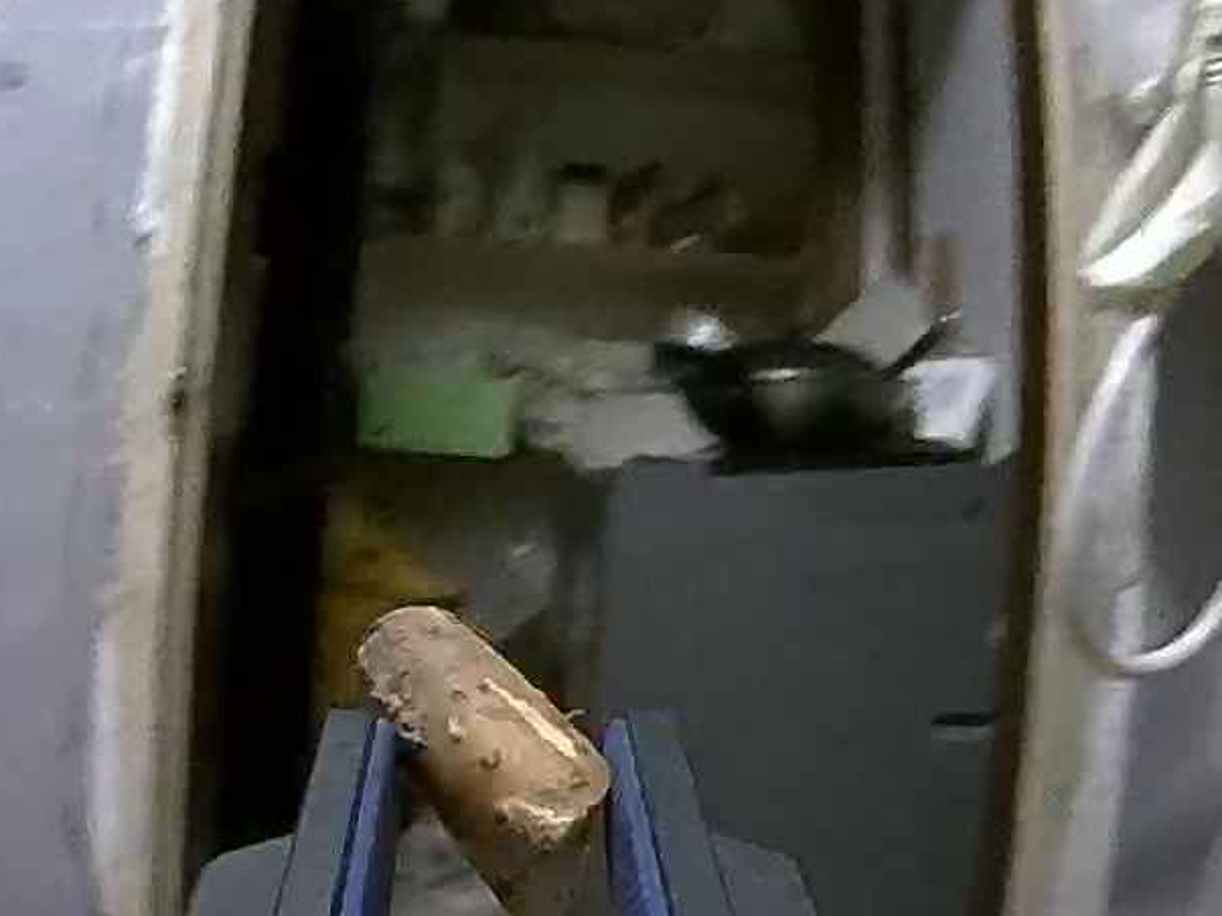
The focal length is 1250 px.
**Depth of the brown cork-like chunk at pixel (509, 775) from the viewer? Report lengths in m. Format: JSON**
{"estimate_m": 0.114}

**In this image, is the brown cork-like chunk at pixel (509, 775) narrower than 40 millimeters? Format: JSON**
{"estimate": true}

